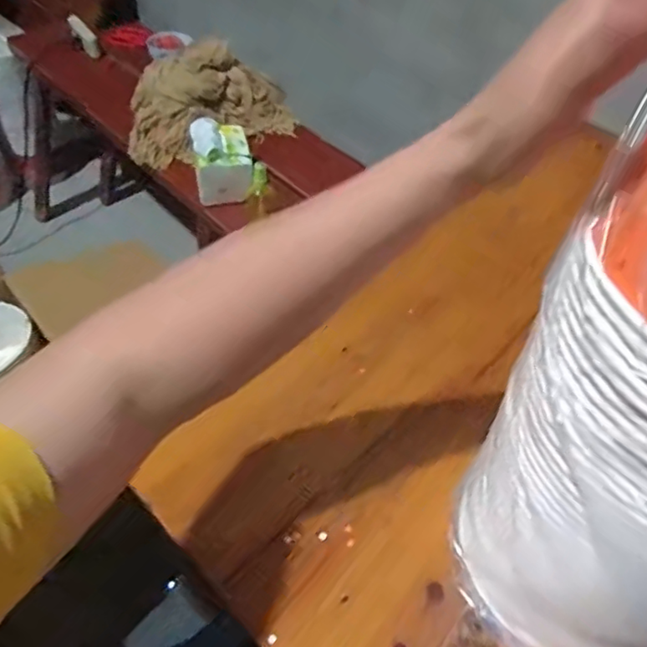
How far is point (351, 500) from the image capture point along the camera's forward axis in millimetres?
486

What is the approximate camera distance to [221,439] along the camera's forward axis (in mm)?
535

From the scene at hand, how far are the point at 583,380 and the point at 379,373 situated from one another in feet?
1.048

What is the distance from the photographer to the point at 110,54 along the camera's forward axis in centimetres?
153.0

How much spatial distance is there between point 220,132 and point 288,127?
0.979 feet

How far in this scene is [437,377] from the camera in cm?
56.3

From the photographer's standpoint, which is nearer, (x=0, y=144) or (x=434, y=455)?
(x=434, y=455)

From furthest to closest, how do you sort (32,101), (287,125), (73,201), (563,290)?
(73,201) > (32,101) > (287,125) > (563,290)

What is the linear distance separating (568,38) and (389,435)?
0.385 m

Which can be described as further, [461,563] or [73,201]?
[73,201]

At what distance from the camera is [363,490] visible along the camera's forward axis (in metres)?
0.491

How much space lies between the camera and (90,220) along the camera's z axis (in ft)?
5.862

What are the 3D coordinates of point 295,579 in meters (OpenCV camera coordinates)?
(-0.018, 0.186, 0.443)

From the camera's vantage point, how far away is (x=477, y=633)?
16.36 inches

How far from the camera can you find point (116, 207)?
5.913 feet

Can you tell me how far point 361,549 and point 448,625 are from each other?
0.263 ft

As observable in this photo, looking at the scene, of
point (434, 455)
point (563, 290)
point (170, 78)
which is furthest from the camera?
point (170, 78)

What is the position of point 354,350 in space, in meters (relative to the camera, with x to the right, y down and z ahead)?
(0.032, 0.026, 0.567)

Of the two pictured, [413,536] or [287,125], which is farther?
[287,125]

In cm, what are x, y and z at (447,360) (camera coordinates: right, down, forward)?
(12.8, 3.7, 57.8)

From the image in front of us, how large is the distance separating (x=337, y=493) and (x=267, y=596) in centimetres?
9.0

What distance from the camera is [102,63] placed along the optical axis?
157.1cm

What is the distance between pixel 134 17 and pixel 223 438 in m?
1.362
